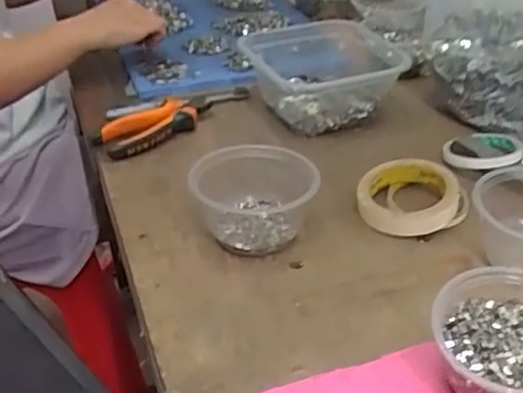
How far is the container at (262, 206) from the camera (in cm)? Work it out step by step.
Edge pixels: (187, 186), (320, 186)
Actual span: about 12.4 cm
Span in the image = 320 - 187 = 133 px
Focal length: about 630 px
Distance from the camera = focal length * actual span / span in the image = 630 * 12.4 / 133 = 58.7 cm
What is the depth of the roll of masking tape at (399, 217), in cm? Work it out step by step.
Edge pixels: (356, 198), (467, 198)
Actual span: about 11.3 cm
Span in the image = 467 - 356 = 111 px
Distance from the camera = focal length * actual span / span in the image = 630 * 11.3 / 111 = 64.1 cm
